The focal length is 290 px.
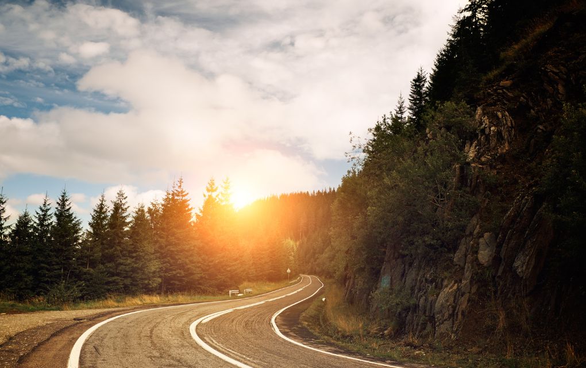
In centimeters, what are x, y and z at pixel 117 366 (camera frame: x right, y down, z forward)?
(-360, 374, 588)

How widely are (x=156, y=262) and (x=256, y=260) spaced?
30.5 m

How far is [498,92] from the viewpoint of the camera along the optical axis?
48.8 ft

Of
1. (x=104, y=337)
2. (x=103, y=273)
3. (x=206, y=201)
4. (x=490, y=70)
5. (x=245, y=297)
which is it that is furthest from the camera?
(x=206, y=201)

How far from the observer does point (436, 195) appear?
13.8 m

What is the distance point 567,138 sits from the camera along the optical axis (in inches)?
304

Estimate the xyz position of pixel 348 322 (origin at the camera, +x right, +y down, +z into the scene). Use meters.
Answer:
(2.74, 6.86, 14.15)

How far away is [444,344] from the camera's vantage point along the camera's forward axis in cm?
927

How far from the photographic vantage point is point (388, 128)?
2272 centimetres

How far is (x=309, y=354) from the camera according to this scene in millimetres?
7859

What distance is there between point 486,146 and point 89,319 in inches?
714

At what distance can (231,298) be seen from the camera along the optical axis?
25.7m

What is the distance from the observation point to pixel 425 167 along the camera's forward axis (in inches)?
554

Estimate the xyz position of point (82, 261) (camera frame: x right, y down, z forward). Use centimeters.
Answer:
(-1686, 623, 2292)

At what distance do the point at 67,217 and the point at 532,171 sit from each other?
30.5 meters

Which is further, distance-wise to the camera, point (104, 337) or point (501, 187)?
point (501, 187)

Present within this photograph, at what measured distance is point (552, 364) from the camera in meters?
6.84

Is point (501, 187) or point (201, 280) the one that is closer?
point (501, 187)

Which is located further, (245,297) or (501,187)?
(245,297)

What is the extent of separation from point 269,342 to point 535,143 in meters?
13.1

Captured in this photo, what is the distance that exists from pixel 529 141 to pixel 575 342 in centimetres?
836

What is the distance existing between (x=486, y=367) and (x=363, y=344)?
3971mm

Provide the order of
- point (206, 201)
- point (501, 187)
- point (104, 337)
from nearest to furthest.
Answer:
point (104, 337) < point (501, 187) < point (206, 201)
